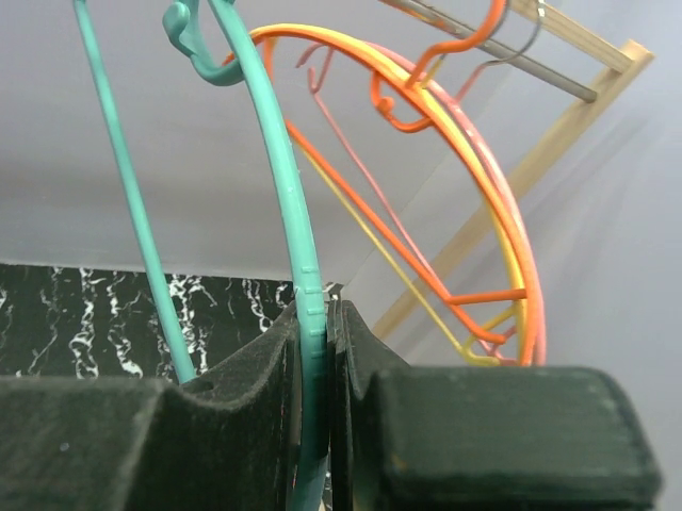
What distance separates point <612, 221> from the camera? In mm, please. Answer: 408 millimeters
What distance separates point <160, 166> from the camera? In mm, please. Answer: 576 millimeters
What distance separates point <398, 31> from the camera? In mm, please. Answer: 523 millimeters
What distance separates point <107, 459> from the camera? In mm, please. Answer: 29 millimeters
